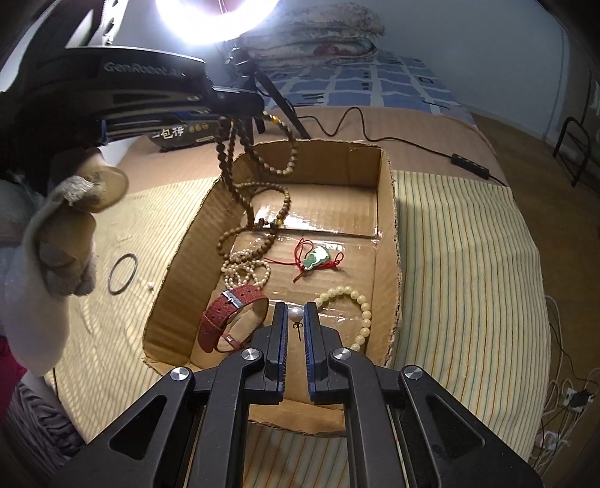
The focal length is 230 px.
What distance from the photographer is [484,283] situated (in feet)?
0.56

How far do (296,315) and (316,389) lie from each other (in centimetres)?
12.9

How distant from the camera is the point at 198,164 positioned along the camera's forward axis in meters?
0.40

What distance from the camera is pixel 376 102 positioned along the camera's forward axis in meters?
0.46

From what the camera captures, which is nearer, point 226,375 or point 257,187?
point 226,375

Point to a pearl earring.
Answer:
(294, 314)

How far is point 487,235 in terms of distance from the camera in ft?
0.64

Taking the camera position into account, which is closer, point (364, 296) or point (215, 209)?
point (364, 296)

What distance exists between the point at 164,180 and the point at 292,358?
16.04 inches

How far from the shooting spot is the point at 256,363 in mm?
73

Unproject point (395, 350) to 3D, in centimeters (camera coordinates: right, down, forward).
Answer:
(8.2, 8.3, 16.5)

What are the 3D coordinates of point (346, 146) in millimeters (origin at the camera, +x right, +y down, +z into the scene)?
(56, -113, 231)

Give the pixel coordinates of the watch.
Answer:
[232,319]

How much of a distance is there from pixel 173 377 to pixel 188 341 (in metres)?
0.15

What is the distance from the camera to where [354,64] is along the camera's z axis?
29.18 inches

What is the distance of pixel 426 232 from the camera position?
21.8 cm

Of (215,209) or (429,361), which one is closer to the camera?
(429,361)

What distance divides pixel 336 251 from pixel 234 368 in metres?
0.17

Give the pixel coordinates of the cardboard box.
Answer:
(386, 232)

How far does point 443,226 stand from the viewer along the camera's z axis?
217 millimetres

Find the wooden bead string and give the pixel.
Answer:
(228, 182)
